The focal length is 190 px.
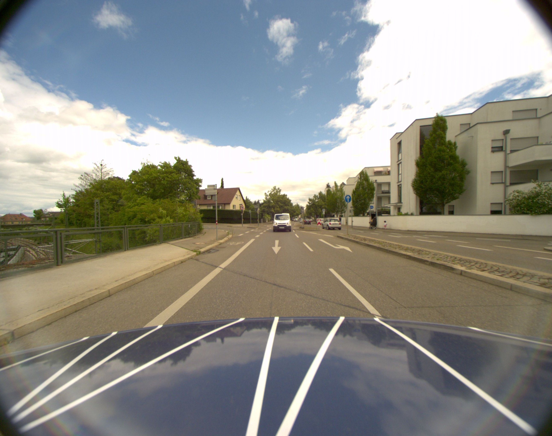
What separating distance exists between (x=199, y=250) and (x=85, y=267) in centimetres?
395

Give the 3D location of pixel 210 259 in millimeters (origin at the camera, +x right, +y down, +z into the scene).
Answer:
(-2765, 1653, 8075)

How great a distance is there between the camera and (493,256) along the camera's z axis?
305 inches

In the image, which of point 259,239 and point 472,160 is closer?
point 259,239

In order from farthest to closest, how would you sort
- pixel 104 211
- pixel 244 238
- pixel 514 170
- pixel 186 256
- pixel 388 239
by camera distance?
pixel 104 211 > pixel 514 170 > pixel 244 238 > pixel 388 239 > pixel 186 256

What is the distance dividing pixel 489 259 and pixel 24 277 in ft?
48.0

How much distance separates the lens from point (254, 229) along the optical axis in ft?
87.9

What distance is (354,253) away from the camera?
864cm

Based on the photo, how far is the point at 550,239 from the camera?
13.2m

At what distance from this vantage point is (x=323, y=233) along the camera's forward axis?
61.6ft

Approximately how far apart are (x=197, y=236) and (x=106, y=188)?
30972mm

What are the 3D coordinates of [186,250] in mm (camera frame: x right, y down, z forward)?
(-4573, 1502, 9770)

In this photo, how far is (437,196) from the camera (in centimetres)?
1901

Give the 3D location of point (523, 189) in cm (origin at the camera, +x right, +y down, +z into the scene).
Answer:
(2038, -251, 1602)

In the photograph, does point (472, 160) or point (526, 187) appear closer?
point (526, 187)

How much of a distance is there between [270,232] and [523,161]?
22.5 metres

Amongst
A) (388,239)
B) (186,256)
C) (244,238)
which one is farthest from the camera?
(244,238)

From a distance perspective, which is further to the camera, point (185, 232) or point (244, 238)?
point (244, 238)

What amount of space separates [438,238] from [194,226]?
18526 mm

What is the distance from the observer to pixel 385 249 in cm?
849

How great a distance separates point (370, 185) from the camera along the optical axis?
34.7 metres

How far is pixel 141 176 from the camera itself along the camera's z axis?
23.7 meters

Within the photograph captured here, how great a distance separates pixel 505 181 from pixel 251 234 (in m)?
23.6
